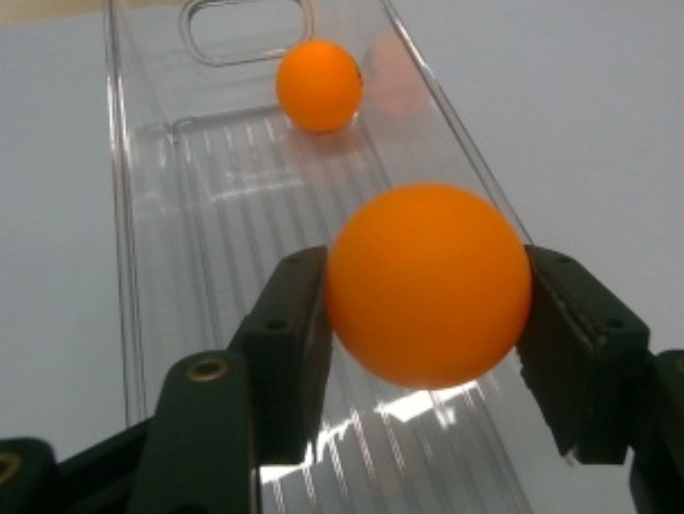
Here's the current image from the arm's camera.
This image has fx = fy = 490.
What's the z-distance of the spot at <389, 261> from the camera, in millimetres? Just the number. 72
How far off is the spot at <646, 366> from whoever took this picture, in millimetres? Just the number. 65
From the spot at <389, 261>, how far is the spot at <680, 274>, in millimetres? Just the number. 191
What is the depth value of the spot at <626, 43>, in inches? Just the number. 11.3
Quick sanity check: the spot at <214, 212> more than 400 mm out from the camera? Nope.
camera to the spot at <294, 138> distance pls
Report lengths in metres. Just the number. 0.245
